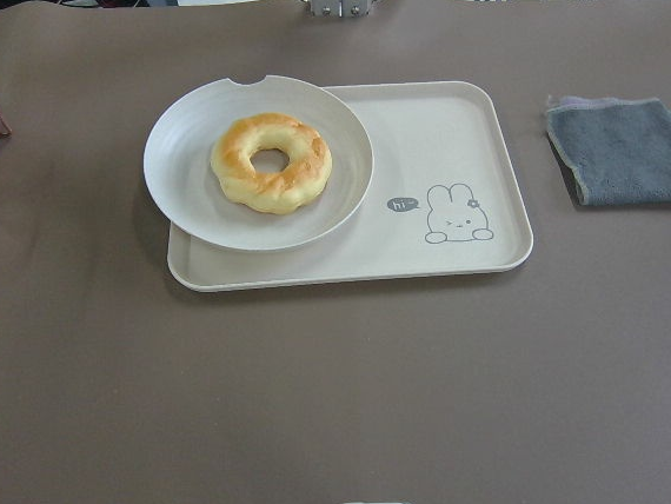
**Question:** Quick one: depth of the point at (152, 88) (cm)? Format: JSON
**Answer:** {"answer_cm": 57.1}

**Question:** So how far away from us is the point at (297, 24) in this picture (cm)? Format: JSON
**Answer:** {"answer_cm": 62.5}

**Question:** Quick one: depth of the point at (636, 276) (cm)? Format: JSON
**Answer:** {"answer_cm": 45.6}

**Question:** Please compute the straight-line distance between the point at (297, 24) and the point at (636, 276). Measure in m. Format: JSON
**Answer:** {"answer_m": 0.439}

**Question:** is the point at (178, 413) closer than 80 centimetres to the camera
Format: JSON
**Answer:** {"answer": true}

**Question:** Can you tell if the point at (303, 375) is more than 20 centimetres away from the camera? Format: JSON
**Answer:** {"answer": true}

